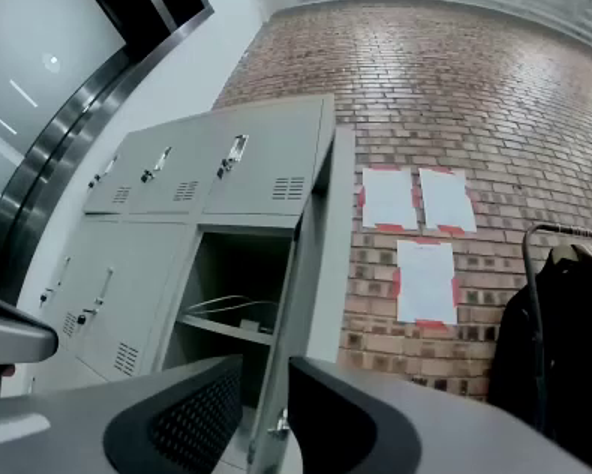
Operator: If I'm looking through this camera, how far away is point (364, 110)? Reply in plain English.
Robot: Point (364, 110) has a depth from the camera of 1.223 meters.
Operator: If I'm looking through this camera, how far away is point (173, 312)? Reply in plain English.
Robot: Point (173, 312) has a depth from the camera of 0.424 meters.
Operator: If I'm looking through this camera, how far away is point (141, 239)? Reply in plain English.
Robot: Point (141, 239) has a depth from the camera of 0.539 meters.
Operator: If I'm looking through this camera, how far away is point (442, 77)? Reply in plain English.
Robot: Point (442, 77) has a depth from the camera of 1.234 meters.
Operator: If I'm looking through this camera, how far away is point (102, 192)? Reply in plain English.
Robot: Point (102, 192) has a depth from the camera of 0.697 meters.
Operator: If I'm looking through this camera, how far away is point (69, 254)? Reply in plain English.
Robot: Point (69, 254) has a depth from the camera of 0.597 meters.
